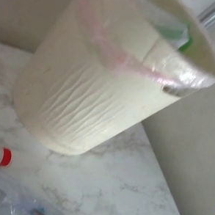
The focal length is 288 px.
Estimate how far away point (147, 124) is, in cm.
89.5
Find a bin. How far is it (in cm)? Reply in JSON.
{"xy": [81, 105], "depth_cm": 46.3}
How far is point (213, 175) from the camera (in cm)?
73.7
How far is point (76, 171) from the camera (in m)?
0.578
